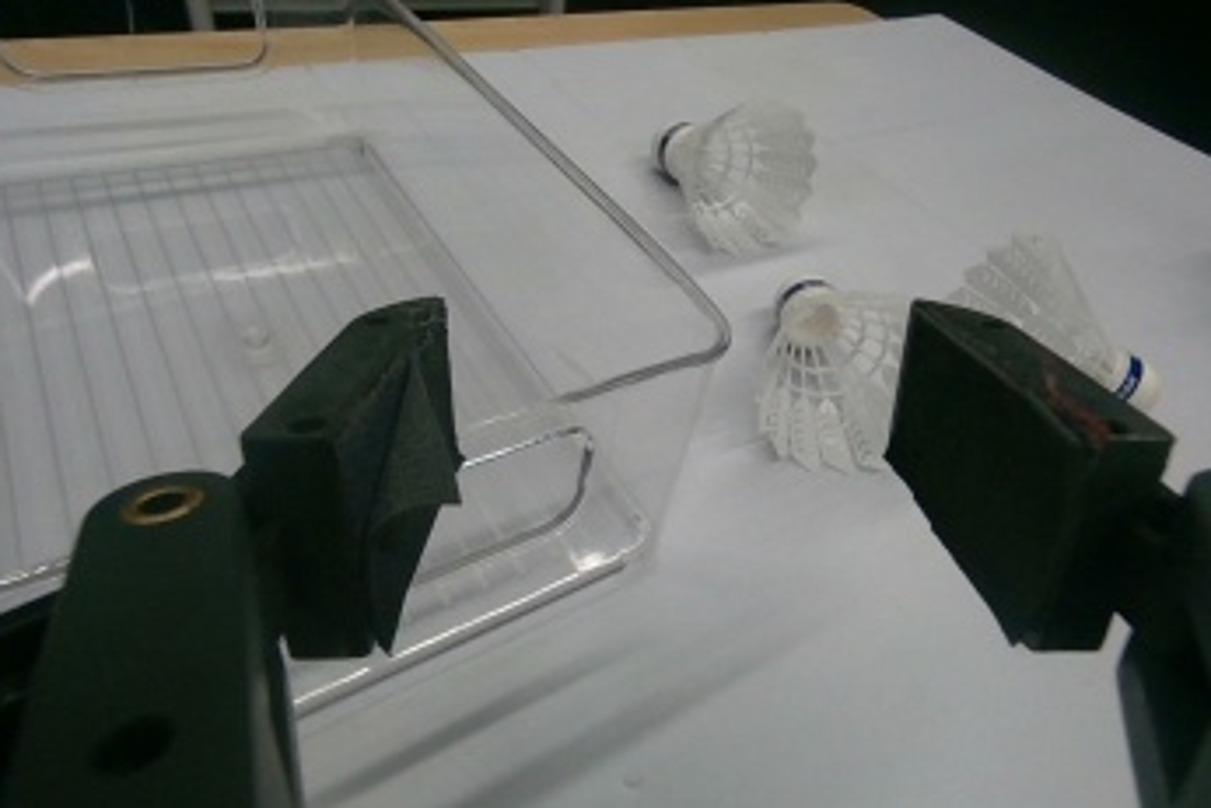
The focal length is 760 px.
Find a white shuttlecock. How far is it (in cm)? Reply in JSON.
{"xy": [736, 162], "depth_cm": 32.8}
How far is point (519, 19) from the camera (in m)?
0.522
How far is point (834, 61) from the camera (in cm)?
52.8
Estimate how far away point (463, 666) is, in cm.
17.6
